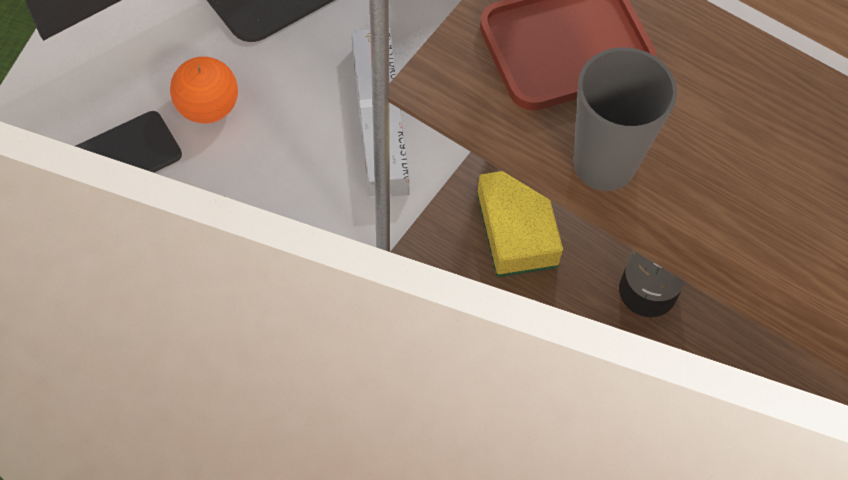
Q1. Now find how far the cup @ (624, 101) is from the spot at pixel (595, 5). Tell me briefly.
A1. Around 136 millimeters, point to point.

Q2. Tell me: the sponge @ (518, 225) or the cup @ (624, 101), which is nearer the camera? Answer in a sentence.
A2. The cup is nearer.

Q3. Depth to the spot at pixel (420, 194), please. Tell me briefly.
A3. 1294 millimeters, roughly.

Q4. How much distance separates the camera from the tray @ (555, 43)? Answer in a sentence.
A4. It's roughly 1002 millimeters from the lens.

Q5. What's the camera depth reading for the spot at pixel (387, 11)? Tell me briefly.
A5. Estimated at 880 millimeters.

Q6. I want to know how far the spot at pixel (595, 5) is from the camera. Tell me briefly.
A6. Around 1021 millimeters.

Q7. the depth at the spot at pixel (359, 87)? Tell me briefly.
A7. About 1311 millimeters.

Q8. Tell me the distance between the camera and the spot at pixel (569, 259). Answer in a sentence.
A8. That's 1256 millimeters.

